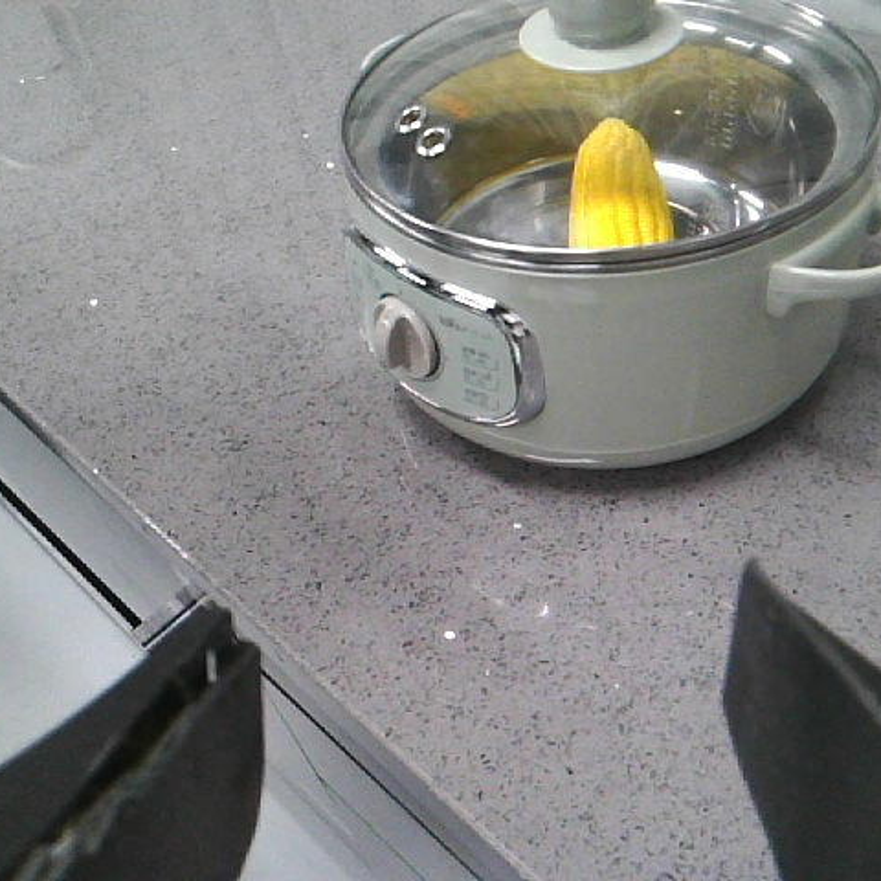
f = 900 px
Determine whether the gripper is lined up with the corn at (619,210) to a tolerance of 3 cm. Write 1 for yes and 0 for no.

0

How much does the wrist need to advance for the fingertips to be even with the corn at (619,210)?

33.1 cm

